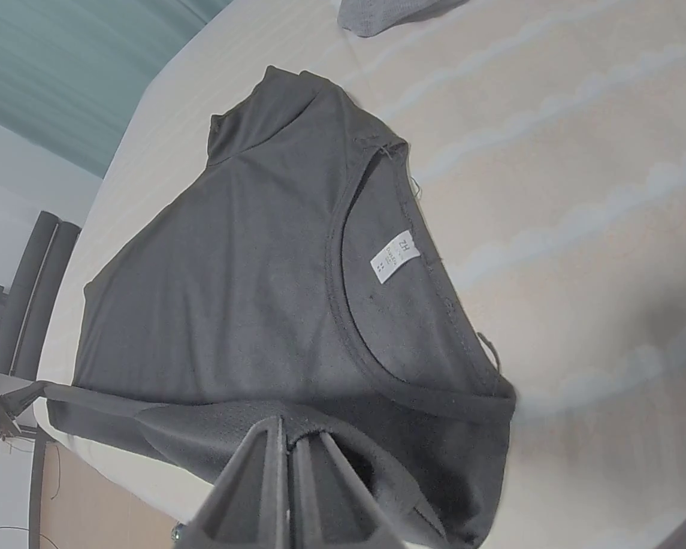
viewer distance to the point at (340,220): 22.7 cm
the point at (179,332) or the point at (58,195) in front: The point at (179,332)
the point at (316,208) z-depth: 24.5 cm
range to the point at (85,148): 173.7 cm
the point at (246,251) camera distance: 27.2 cm
the point at (51,28) distance from viewpoint: 90.1 cm
straight-line distance the point at (246,251) to the point at (58,195): 256.0 cm
